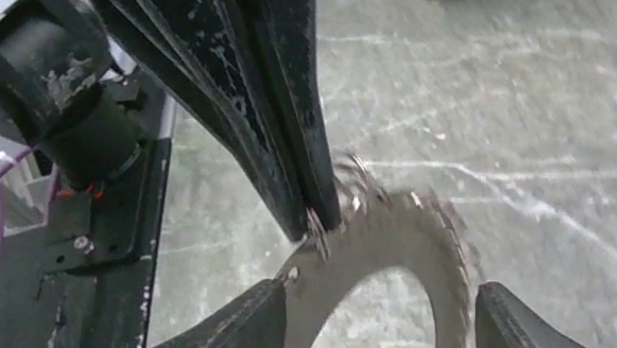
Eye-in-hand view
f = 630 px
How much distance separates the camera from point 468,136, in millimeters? 437 mm.
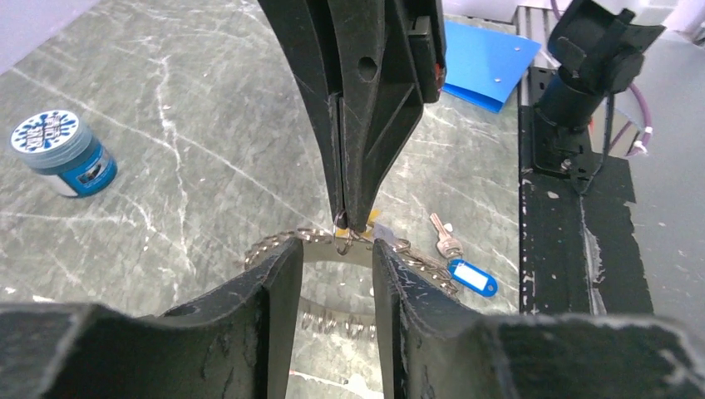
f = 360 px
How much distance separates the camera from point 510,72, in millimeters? 491 mm.
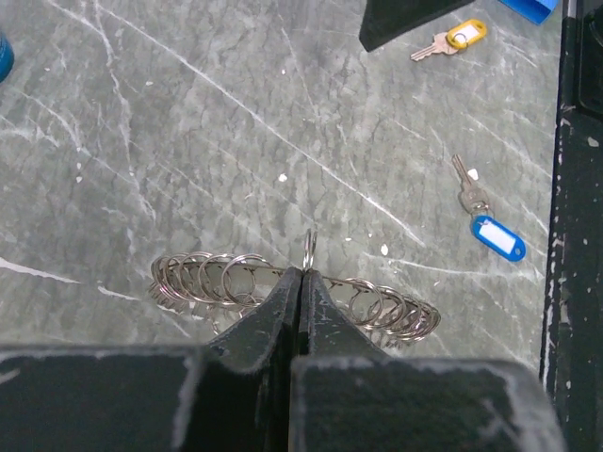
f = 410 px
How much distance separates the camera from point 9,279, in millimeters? 270 mm.
